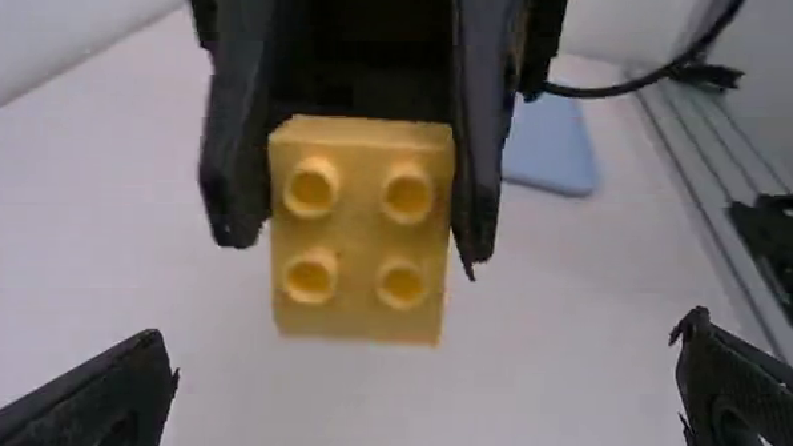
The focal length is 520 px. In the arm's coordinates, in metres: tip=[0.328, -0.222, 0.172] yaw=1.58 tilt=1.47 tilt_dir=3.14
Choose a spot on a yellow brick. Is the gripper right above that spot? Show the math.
Yellow brick: at (362, 229)
Going straight down, the gripper lands at: (424, 353)
Error right in the picture: about -0.014 m
Error up in the picture: about 0.006 m
Picture right, in the arm's axes = (cos(yaw), sin(yaw)) = (cos(1.58), sin(1.58)) = (-0.009, 1.000)
Picture up, in the arm's axes = (-sin(yaw), cos(yaw)) = (-1.000, -0.009)
Move = error right * picture right + error up * picture up = -0.014 * (-0.009, 1.000) + 0.006 * (-1.000, -0.009) = (-0.006, -0.014) m
Goal = tip + move = (0.328, -0.222) + (-0.006, -0.014) = (0.322, -0.236) m
Distance to move = sqrt((-0.006)^2 + (-0.014)^2) = 0.015 m
Lined up (within 0.02 m)? 0.015 < 0.02, so yes
